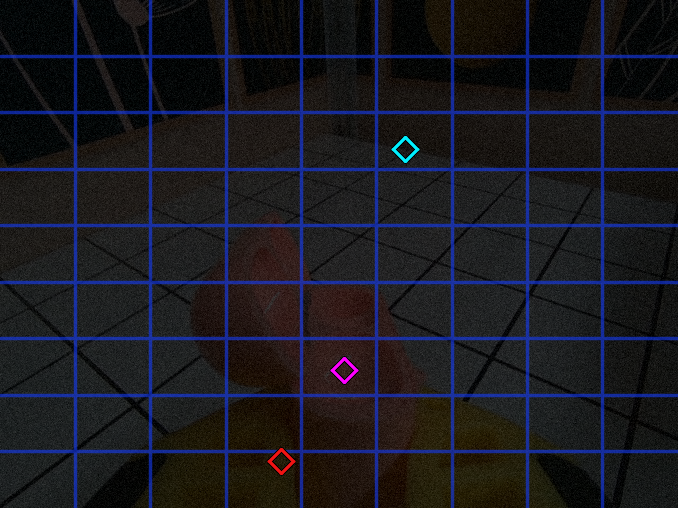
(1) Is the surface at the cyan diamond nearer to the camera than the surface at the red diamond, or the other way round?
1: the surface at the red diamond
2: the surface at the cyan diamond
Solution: 1
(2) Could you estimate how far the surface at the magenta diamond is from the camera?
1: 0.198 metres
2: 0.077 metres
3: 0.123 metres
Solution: 2
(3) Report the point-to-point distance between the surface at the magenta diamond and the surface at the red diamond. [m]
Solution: 0.021 metres.
